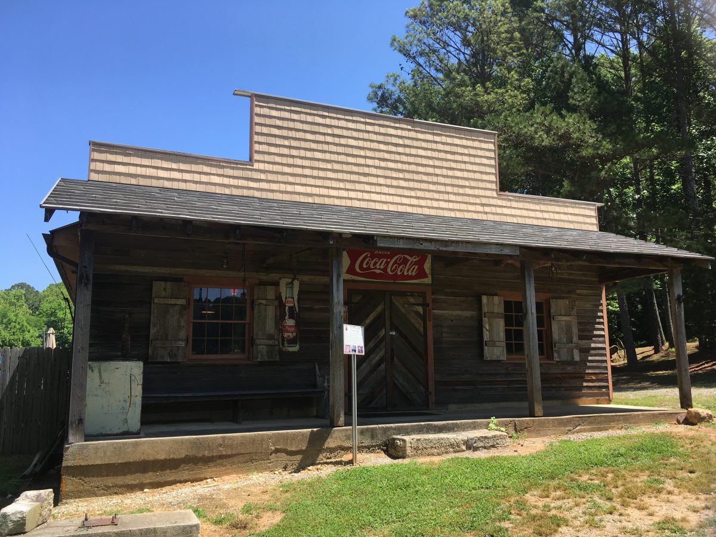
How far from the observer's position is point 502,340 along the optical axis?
38.4ft

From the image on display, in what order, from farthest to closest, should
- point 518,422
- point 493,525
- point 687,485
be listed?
point 518,422, point 687,485, point 493,525

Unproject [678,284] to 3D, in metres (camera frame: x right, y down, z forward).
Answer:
(5.91, 0.30, 10.50)

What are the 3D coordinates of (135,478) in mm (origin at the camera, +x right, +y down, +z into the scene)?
(-2599, 2446, 6637)

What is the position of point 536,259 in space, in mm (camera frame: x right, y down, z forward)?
(2978, -145, 9516)

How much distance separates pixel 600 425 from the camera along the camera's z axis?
9.32m

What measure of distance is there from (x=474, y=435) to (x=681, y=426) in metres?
3.90

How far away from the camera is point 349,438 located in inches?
303

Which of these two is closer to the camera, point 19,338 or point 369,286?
point 369,286

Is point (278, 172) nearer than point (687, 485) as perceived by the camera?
No

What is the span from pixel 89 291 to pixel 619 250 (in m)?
8.19

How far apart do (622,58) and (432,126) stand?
17.9m

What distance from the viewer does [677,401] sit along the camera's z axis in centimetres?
1188

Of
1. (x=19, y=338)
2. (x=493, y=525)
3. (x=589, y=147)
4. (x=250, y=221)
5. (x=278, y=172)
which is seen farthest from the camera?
(x=19, y=338)

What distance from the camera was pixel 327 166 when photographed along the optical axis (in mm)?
11062

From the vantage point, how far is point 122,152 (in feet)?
31.0

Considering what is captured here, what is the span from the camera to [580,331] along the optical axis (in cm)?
1278

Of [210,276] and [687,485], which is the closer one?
[687,485]

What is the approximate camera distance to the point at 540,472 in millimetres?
6555

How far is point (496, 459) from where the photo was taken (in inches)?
288

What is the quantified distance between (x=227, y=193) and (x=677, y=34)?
20.1m

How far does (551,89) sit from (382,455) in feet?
70.9

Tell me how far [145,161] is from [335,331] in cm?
452
